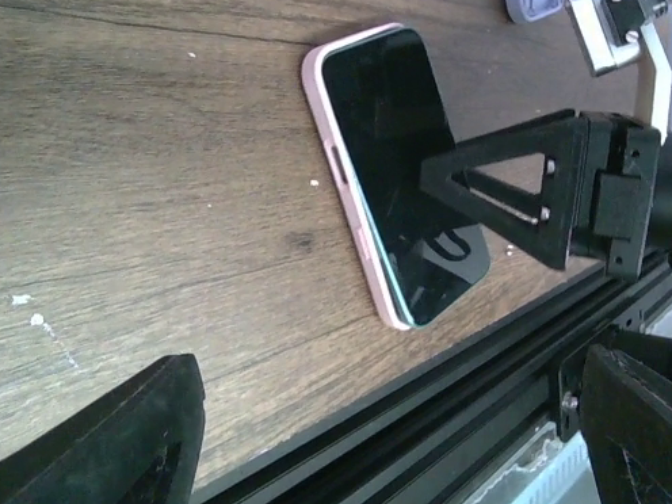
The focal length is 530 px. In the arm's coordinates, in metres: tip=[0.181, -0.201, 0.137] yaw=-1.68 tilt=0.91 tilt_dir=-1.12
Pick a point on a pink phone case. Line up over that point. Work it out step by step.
Pink phone case: at (312, 67)
Where the gripper would land: (117, 292)
Error right in the image: about 0.080 m
Error up in the image: about 0.089 m
Image right, in the arm's axes = (cos(yaw), sin(yaw)) = (cos(-1.68), sin(-1.68)) = (-0.109, -0.994)
Image up, in the arm's axes = (-sin(yaw), cos(yaw)) = (0.994, -0.109)
Move = error right * image right + error up * image up = 0.080 * (-0.109, -0.994) + 0.089 * (0.994, -0.109) = (0.080, -0.089) m
Goal = tip + move = (0.181, -0.201) + (0.080, -0.089) = (0.261, -0.290) m
Length of the move = sqrt(0.080^2 + (-0.089)^2) = 0.120 m
Lined up already (within 0.02 m)? 0.120 >= 0.02, so no
